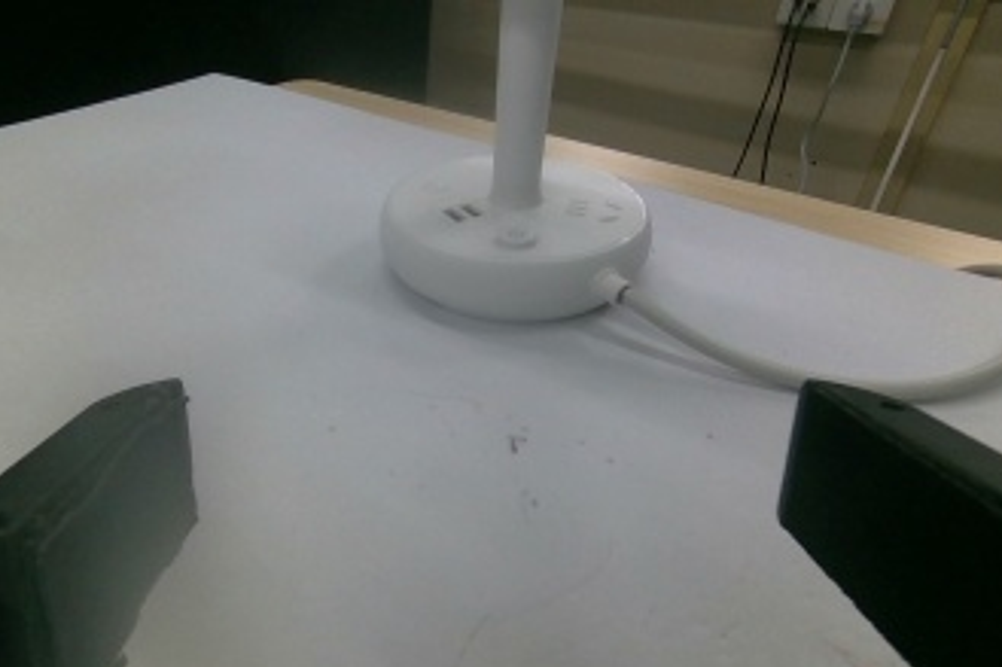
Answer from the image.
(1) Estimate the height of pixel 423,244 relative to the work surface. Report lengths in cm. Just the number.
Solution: 2.8
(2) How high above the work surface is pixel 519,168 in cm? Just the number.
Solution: 4.7
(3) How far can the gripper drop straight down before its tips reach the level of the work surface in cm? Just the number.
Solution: 7.3
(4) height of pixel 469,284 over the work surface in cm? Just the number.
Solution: 1.8
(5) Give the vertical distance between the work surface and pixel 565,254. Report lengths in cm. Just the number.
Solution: 3.0
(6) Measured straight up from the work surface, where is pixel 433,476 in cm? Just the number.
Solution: 0.0
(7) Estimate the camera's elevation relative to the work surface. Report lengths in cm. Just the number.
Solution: 14.6
